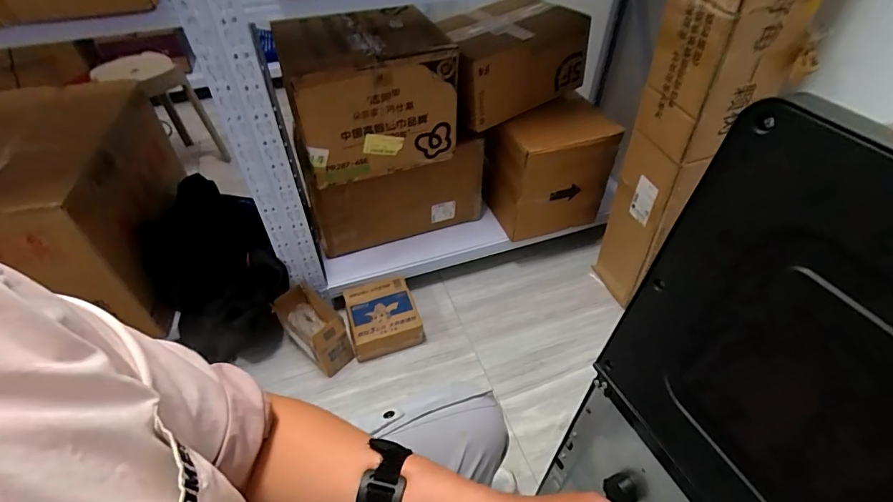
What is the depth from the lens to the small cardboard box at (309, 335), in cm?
123.8
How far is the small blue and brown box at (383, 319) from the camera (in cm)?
131.2
